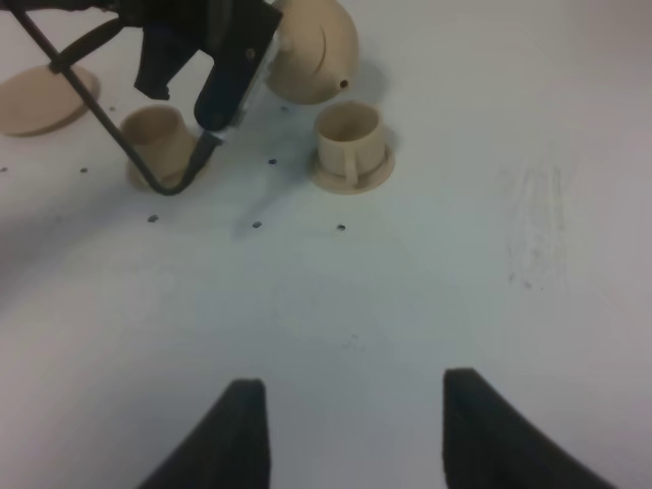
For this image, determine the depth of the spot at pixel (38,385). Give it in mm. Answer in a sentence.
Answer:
The depth of the spot at pixel (38,385) is 419 millimeters.
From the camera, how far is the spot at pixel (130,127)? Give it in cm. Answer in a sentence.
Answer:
From the lens, the spot at pixel (130,127) is about 53.5 centimeters away.
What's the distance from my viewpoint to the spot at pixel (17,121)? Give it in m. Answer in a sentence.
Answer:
Along the camera's viewing axis, the spot at pixel (17,121) is 0.615 meters out.
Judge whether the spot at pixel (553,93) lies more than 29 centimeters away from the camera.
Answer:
Yes
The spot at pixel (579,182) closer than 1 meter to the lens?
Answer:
Yes
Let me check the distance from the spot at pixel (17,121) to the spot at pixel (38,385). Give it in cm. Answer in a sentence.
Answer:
The distance of the spot at pixel (17,121) from the spot at pixel (38,385) is about 31.4 centimeters.
